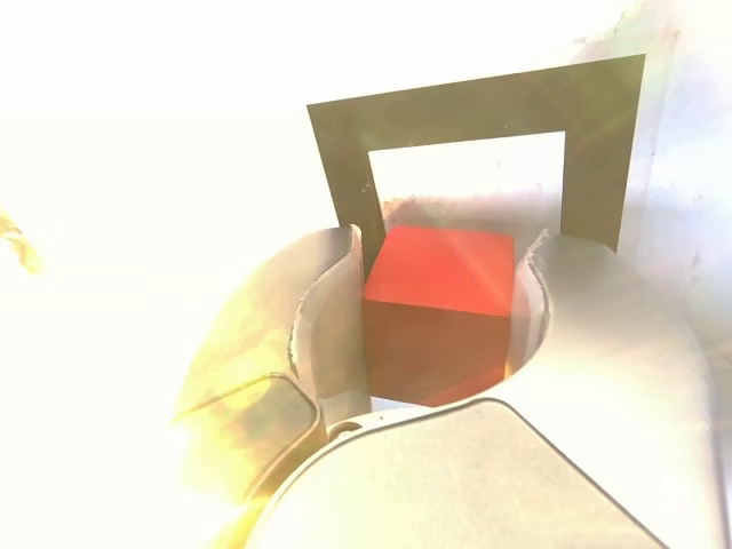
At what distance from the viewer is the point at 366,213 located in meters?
0.17

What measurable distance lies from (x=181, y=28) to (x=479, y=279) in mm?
121

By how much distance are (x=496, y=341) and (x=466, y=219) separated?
0.06m

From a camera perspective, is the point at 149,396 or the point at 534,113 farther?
the point at 149,396

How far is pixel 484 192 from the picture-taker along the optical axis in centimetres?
14.9

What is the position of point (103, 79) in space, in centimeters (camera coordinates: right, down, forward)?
(-9.3, -7.0, 15.8)

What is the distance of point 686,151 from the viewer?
126 mm

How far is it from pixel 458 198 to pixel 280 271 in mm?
80

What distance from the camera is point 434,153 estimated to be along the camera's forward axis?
0.14m

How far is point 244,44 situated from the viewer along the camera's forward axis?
0.453 ft

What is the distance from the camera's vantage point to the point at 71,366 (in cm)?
29.9

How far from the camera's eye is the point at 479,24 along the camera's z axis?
11.9 centimetres

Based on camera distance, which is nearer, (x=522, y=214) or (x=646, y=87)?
(x=646, y=87)

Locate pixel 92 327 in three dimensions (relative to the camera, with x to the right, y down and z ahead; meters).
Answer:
(-0.160, 0.031, 0.262)

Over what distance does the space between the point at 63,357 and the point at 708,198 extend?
1.153ft

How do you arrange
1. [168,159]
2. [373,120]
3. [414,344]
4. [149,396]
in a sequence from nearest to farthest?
[414,344]
[373,120]
[168,159]
[149,396]

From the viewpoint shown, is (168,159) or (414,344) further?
(168,159)

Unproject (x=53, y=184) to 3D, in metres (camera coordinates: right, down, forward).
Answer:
(-0.138, -0.040, 0.197)

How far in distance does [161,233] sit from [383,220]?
0.339ft

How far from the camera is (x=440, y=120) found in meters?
0.14

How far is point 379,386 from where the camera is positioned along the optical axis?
126mm

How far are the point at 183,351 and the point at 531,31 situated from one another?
0.23 meters

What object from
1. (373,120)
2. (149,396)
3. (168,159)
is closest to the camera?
(373,120)
